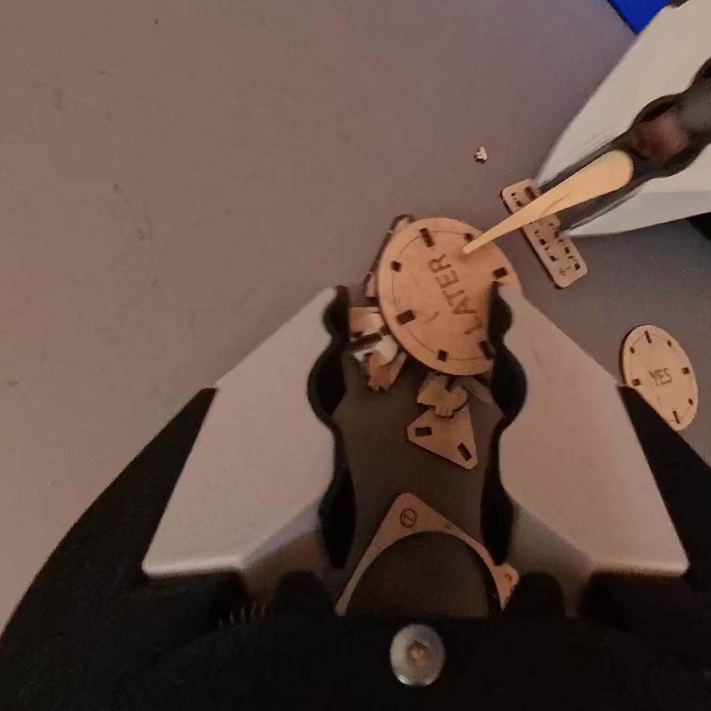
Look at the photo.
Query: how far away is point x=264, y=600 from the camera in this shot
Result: Its depth is about 7.0 centimeters.
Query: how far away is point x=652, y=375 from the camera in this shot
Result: I'd say 20.6 centimeters.
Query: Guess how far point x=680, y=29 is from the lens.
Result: Somewhere near 12.3 centimeters.
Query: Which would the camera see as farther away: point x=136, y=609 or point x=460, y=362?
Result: Point x=460, y=362 is more distant.
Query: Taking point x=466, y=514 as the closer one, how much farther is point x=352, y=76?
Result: Point x=352, y=76 sits 3.5 centimeters further back.
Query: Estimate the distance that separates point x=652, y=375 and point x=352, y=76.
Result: Looks like 19.3 centimeters.
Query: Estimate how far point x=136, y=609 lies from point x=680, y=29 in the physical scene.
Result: The distance is about 18.9 centimeters.
